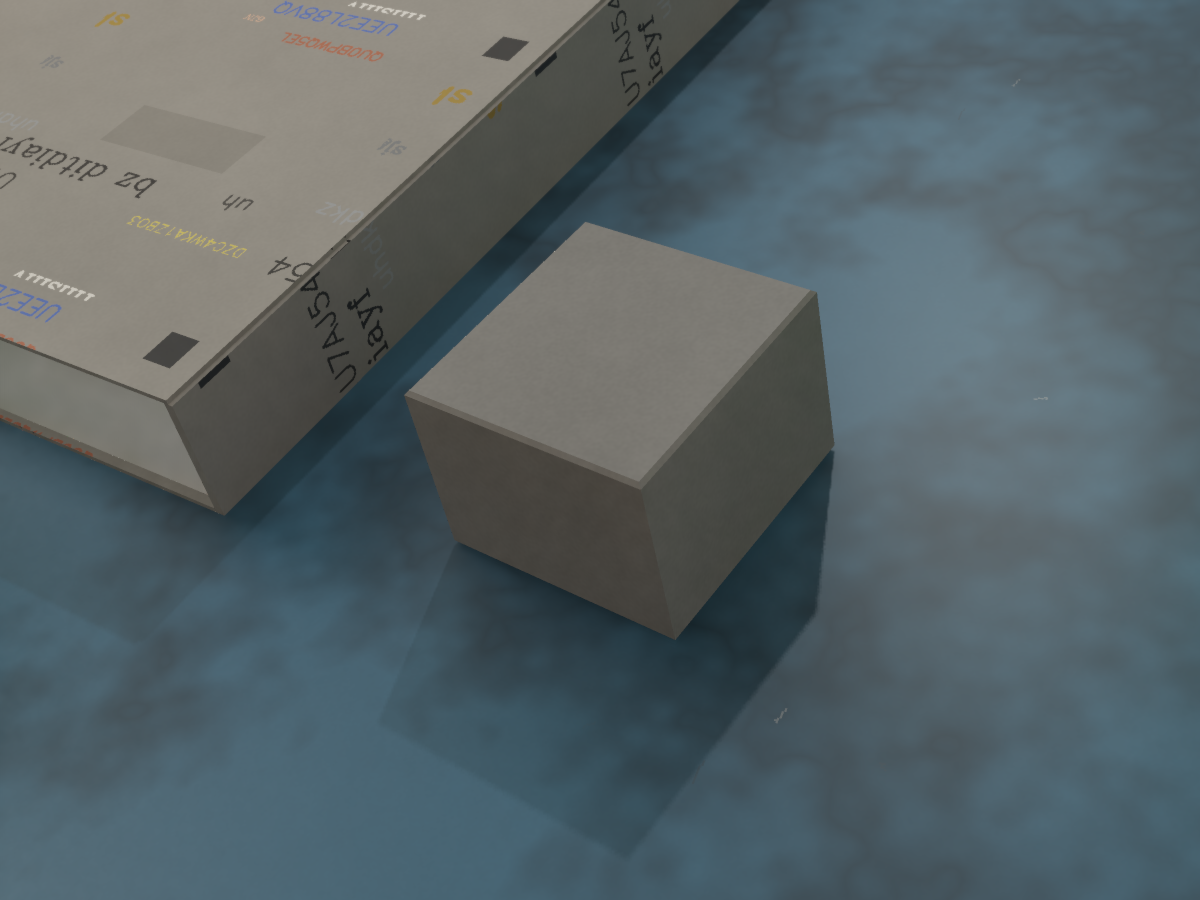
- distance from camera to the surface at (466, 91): 33.5 cm.
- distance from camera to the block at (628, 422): 24.7 cm.
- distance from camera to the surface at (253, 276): 30.2 cm.
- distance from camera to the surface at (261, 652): 27.4 cm.
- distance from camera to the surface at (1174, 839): 22.2 cm.
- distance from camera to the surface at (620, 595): 26.1 cm.
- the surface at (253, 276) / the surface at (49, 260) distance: 4.4 cm.
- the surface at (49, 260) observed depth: 31.8 cm.
